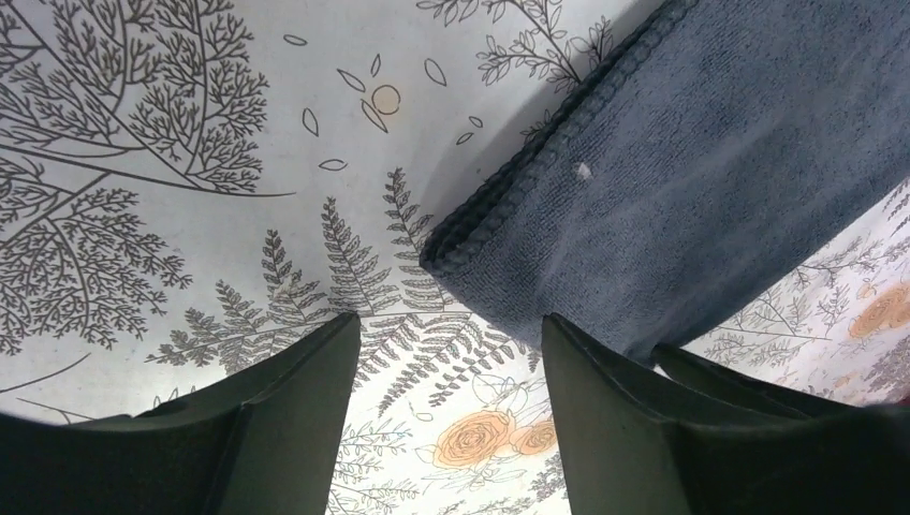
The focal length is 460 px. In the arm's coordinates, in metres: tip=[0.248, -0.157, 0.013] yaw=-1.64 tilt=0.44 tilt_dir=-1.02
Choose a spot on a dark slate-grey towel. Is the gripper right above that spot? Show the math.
Dark slate-grey towel: pixel (734, 129)
Spot straight below the gripper: (437, 300)
Gap right in the picture ≈ 0.102 m
Gap up in the picture ≈ 0.050 m
Picture right, in the arm's axes = (cos(yaw), sin(yaw)) = (cos(-1.64), sin(-1.64)) = (-0.069, -0.998)
Picture up, in the arm's axes = (-sin(yaw), cos(yaw)) = (0.998, -0.069)
Move = gap right * picture right + gap up * picture up = 0.102 * (-0.069, -0.998) + 0.050 * (0.998, -0.069) = (0.043, -0.105) m
New position = tip + move = (0.248, -0.157) + (0.043, -0.105) = (0.291, -0.262) m
Distance to move = sqrt(0.043^2 + (-0.105)^2) = 0.113 m
Lined up (within 0.02 m)? 0.113 >= 0.02, so no
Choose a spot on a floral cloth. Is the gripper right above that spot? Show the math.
Floral cloth: pixel (245, 144)
Spot straight below the gripper: (437, 300)
Gap right in the picture ≈ -0.046 m
Gap up in the picture ≈ 0.062 m
Picture right, in the arm's axes = (cos(yaw), sin(yaw)) = (cos(-1.64), sin(-1.64)) = (-0.069, -0.998)
Picture up, in the arm's axes = (-sin(yaw), cos(yaw)) = (0.998, -0.069)
Move = gap right * picture right + gap up * picture up = -0.046 * (-0.069, -0.998) + 0.062 * (0.998, -0.069) = (0.065, 0.042) m
New position = tip + move = (0.248, -0.157) + (0.065, 0.042) = (0.313, -0.115) m
Distance to move = sqrt(0.065^2 + 0.042^2) = 0.077 m
Lined up (within 0.02 m)? 0.077 >= 0.02, so no
